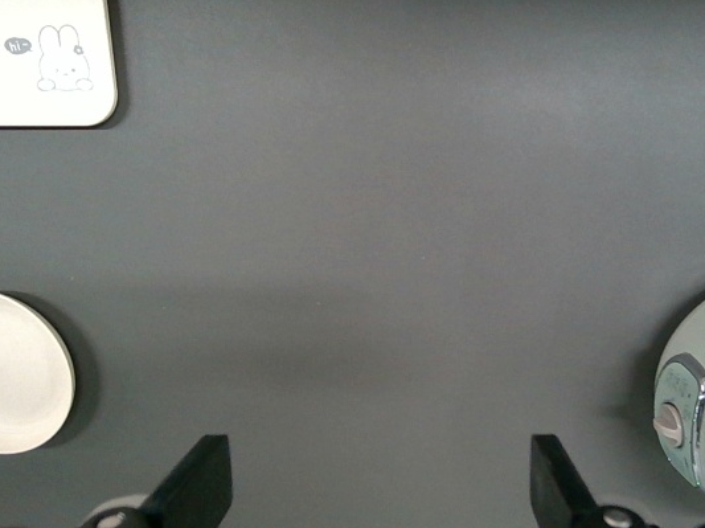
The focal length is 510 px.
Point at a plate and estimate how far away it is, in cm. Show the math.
Pixel: (25, 372)
Opposite edges: (25, 306), (25, 450)
Size in the image = 450 - 306 = 144 px
Actual size ~ 17.4 cm
Distance = focal length * actual size / size in the image = 510 * 17.4 / 144 = 61.6 cm
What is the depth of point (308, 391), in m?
0.579
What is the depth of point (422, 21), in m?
0.487
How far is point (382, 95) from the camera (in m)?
0.504
